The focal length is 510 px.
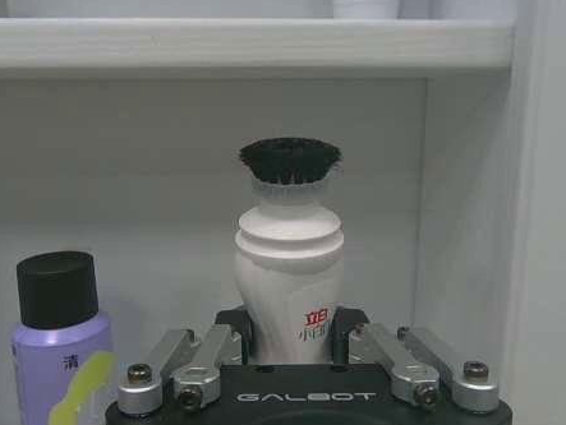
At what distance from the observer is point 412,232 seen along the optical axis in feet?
0.95

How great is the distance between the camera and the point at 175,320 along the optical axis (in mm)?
290

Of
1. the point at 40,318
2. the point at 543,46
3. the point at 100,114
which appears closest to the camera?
the point at 543,46

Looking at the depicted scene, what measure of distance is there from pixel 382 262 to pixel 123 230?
0.483 feet

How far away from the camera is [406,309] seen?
0.30m

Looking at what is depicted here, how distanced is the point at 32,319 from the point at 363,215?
0.574 feet

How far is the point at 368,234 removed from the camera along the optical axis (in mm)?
289

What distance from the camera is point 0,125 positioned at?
0.837 ft

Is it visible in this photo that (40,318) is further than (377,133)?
No

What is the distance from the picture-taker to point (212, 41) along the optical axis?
0.17 m

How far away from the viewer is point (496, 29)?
0.18 meters

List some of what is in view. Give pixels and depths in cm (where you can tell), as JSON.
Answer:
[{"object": "white bottle", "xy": [289, 271]}, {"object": "purple bottle", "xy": [63, 397], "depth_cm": 20.5}]

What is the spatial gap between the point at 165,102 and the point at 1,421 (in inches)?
8.29

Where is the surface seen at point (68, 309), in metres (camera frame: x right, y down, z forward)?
(-0.090, 0.041, 0.207)

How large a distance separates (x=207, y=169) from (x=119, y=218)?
0.182ft

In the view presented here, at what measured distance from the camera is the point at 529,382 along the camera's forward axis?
0.20 m

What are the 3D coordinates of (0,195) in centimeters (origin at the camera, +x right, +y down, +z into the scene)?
(-15.2, -0.9, 26.3)

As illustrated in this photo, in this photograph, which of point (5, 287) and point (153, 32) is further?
point (5, 287)
